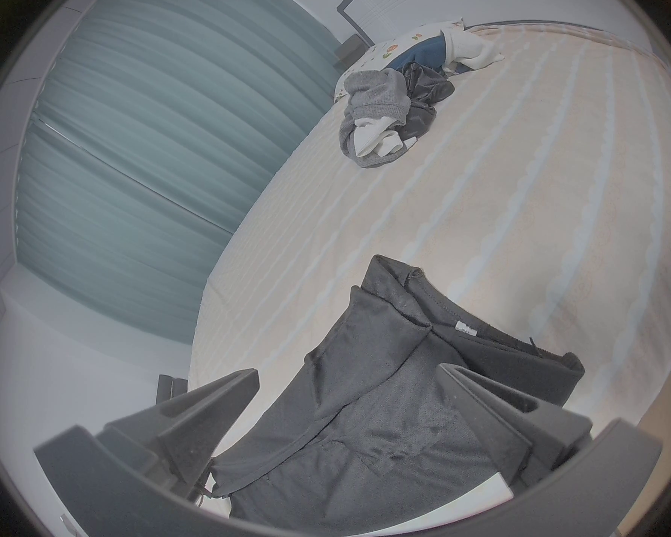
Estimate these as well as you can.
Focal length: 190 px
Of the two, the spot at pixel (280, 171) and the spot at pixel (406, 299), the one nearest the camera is the spot at pixel (406, 299).
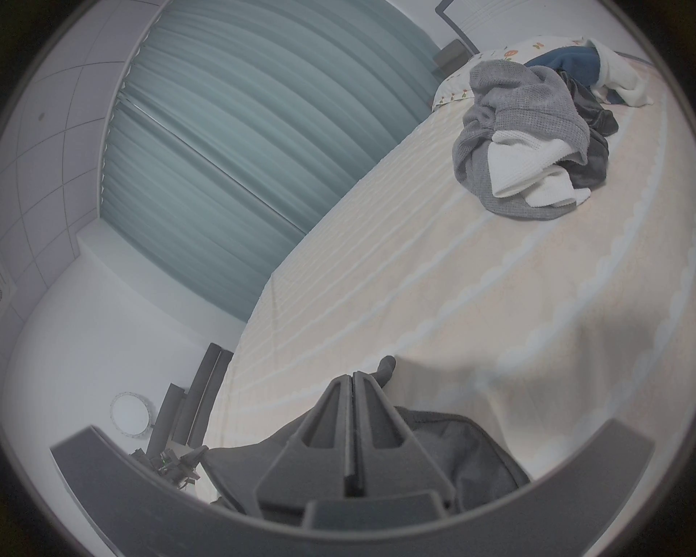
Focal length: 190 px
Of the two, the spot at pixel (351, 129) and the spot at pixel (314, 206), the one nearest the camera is the spot at pixel (351, 129).
